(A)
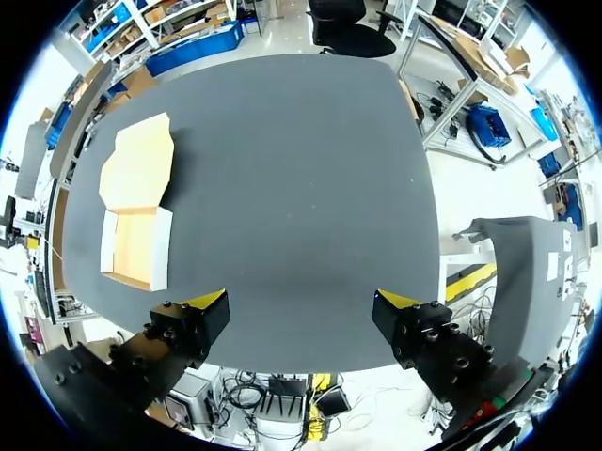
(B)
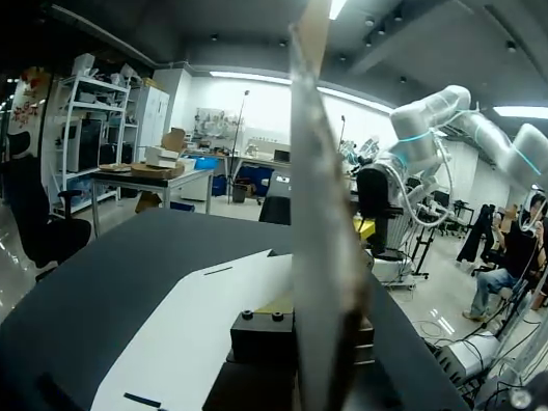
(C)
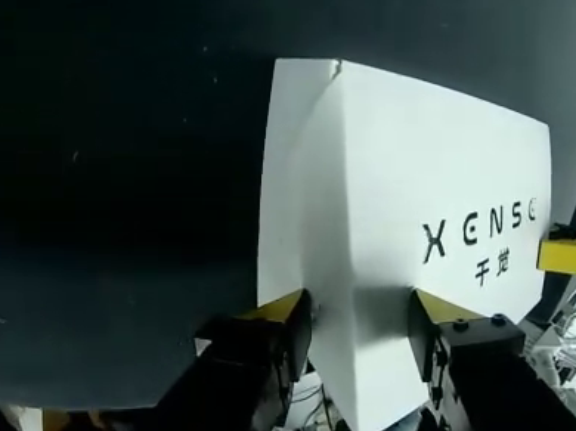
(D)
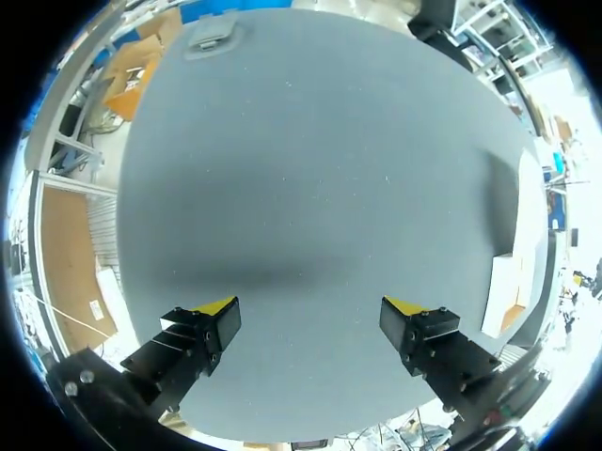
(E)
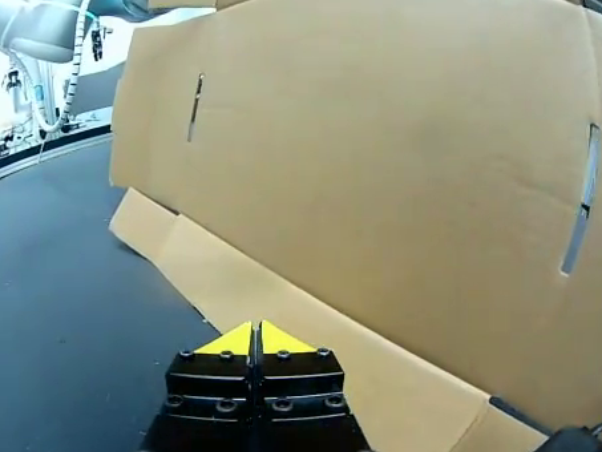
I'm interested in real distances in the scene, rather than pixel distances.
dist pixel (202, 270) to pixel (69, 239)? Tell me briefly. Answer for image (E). Close to 12.7 cm.
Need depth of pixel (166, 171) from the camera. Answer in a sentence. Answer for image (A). That's 25.8 cm.
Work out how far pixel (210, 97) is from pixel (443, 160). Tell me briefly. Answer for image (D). About 28.5 cm.
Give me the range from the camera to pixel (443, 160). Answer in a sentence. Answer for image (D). The depth is 20.0 cm.
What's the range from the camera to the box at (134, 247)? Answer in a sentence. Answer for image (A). It's 29.4 cm away.
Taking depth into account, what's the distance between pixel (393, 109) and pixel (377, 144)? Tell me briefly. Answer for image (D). ~6.3 cm
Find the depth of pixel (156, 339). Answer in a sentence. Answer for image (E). It's roughly 10.8 cm from the lens.
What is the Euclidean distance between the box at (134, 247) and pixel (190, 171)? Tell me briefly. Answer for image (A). Looks like 19.7 cm.
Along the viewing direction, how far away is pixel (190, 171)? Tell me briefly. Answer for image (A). 31.6 cm.
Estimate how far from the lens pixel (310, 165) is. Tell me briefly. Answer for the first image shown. Depth: 30.7 cm.
